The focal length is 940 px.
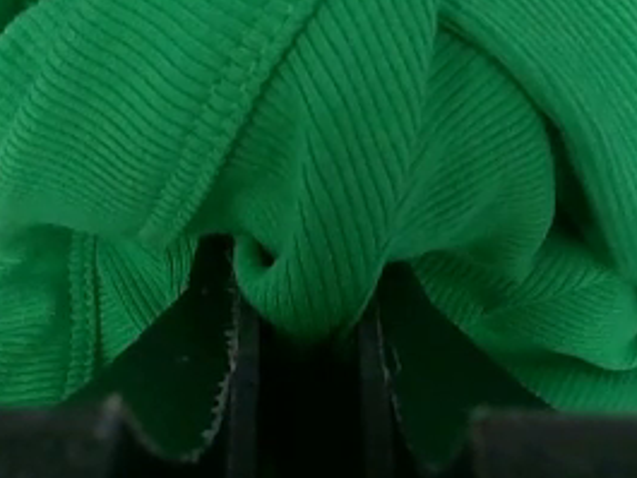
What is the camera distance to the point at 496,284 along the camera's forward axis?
4.93 inches

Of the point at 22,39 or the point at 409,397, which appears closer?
the point at 409,397

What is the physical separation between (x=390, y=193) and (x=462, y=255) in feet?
0.079

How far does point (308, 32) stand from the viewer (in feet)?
0.313

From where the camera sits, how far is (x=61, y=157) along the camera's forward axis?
10.8 centimetres

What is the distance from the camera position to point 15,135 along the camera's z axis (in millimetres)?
110

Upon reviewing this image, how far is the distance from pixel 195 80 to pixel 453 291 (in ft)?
0.154

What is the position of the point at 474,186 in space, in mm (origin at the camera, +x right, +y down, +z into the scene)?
(19, -7, 114)

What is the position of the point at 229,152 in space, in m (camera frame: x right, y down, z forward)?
(-0.010, -0.009, 0.102)

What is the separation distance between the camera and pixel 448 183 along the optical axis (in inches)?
4.45

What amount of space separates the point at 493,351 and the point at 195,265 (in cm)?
4.3

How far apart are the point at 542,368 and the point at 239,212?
53mm

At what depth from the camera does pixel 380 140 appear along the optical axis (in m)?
0.100

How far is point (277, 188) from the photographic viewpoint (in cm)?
10.5

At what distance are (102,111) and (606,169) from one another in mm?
61

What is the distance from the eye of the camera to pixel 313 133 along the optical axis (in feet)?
0.322

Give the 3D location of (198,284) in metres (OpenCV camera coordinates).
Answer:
(-0.015, 0.005, 0.116)

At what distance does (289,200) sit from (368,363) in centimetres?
2.1

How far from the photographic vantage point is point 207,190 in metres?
0.103
